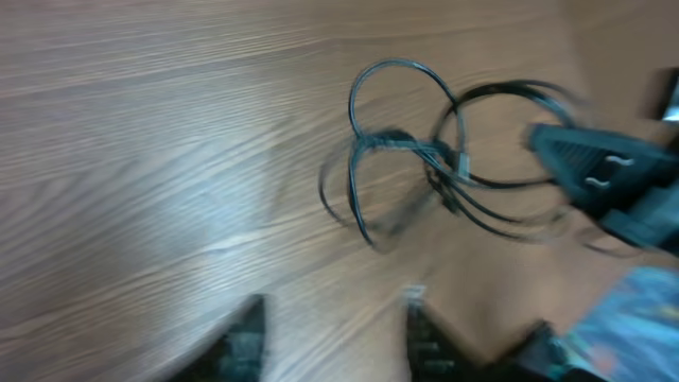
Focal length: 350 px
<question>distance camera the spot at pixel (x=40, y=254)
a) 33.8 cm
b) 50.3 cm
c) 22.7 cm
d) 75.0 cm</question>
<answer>a) 33.8 cm</answer>
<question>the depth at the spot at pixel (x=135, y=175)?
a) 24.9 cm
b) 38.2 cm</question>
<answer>b) 38.2 cm</answer>
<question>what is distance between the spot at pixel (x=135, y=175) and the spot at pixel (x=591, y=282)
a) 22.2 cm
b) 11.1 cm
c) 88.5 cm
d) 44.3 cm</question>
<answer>c) 88.5 cm</answer>
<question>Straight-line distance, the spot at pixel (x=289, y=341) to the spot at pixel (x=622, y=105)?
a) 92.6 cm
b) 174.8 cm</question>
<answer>a) 92.6 cm</answer>
